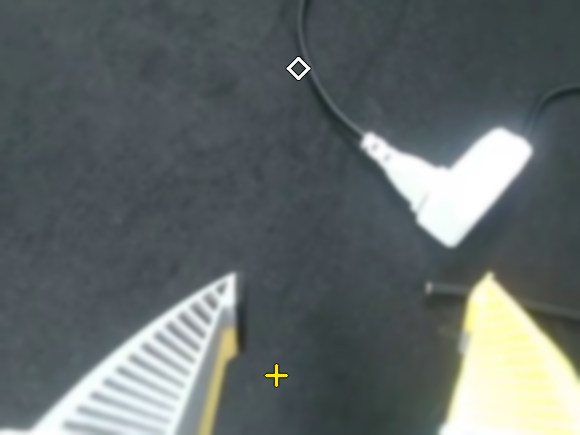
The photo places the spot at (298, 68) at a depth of twenty-four centimetres.
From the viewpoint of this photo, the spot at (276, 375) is nineteen centimetres away.
